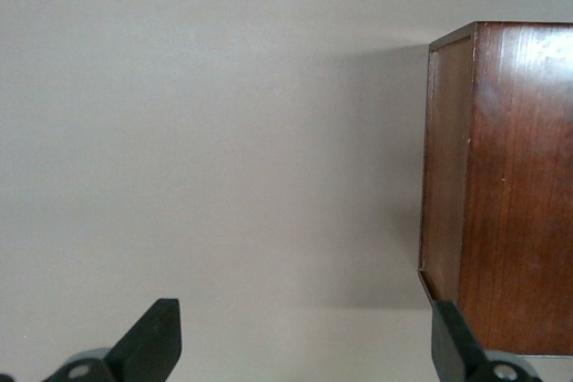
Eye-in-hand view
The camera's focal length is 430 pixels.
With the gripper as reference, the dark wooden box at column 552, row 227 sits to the right.
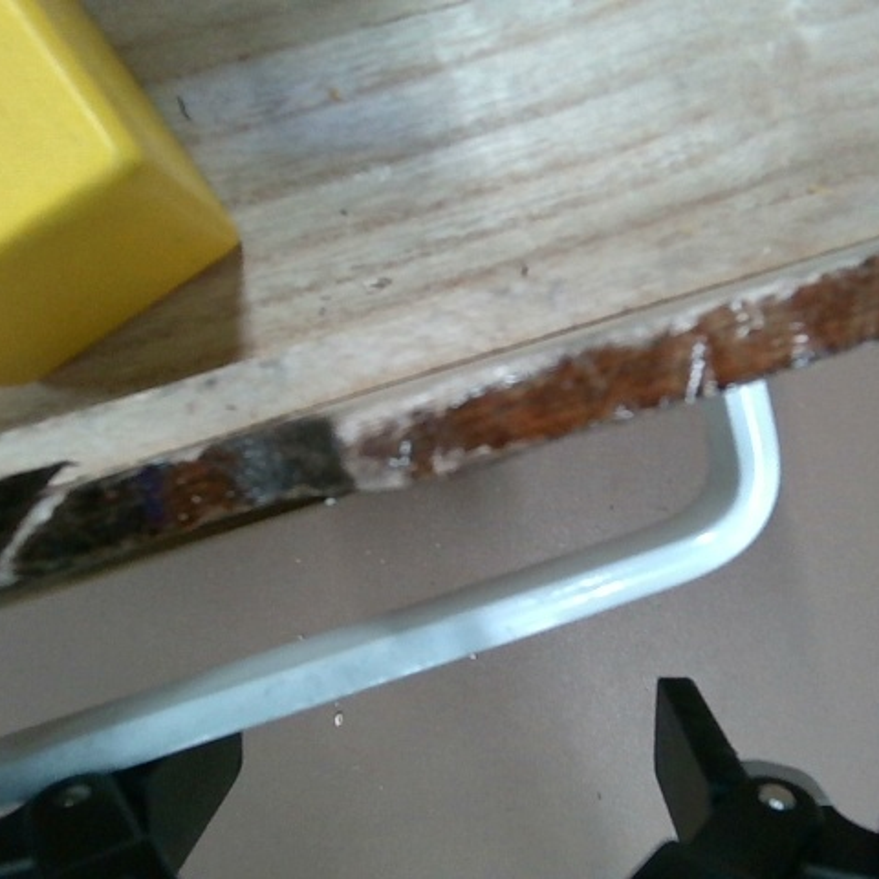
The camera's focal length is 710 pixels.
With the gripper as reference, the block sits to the left.
